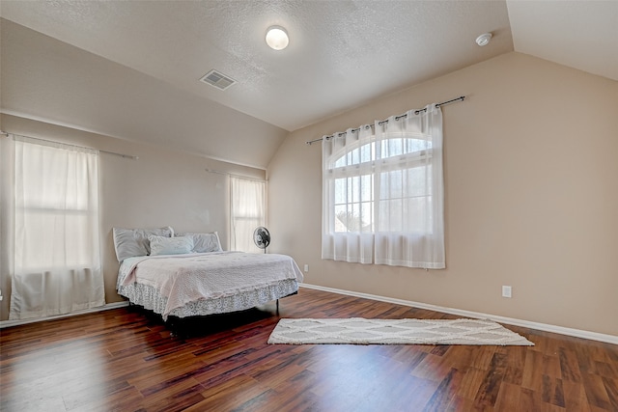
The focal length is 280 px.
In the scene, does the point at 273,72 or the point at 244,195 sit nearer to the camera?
the point at 273,72

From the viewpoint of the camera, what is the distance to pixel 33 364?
83.4 inches

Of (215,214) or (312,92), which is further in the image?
(215,214)

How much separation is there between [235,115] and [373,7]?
2.68 meters

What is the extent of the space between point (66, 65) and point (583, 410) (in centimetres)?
504

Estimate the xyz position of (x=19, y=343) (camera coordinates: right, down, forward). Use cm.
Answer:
(-263, 125, 251)

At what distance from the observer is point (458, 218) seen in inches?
131

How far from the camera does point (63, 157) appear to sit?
340cm

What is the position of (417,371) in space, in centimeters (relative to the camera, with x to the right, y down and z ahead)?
(78, 119, 197)

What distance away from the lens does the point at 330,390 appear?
177cm

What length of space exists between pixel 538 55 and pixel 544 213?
164cm

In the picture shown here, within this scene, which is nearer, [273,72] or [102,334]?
[102,334]

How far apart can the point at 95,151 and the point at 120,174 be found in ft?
1.33

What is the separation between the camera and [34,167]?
3.20 metres

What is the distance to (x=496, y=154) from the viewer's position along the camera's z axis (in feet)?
10.2

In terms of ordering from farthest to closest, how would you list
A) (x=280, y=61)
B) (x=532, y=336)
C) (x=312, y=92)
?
(x=312, y=92), (x=280, y=61), (x=532, y=336)

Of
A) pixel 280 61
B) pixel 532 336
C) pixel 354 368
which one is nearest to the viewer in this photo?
pixel 354 368

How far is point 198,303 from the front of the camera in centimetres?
271

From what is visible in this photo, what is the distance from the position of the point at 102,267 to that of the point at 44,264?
0.58 meters

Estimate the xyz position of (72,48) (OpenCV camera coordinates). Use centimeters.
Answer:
(-238, -159, 279)

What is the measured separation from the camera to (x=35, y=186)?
3.19m

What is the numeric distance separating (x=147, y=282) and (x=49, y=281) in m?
1.26

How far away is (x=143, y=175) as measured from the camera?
4.14 metres
